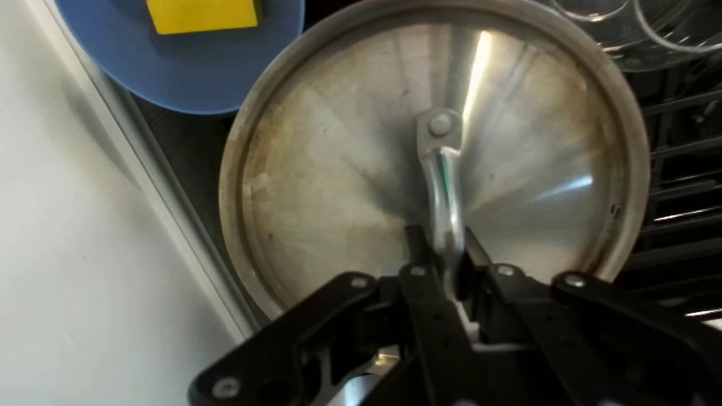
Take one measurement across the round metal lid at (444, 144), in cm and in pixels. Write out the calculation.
True size ≈ 17.7 cm
Edge pixels: (221, 170), (642, 122)
Apparent size = √((642 − 221)² + (170 − 122)²) = 424 px
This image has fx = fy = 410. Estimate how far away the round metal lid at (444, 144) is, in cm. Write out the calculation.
Distance = focal length × true size / apparent size = 410 × 17.7 / 424 = 17.1 cm
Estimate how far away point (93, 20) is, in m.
0.304
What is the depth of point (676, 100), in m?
0.389
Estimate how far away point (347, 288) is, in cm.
11.7
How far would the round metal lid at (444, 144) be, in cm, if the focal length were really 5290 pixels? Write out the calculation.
Distance = focal length × true size / apparent size = 5290 × 17.7 / 424 = 220.8 cm
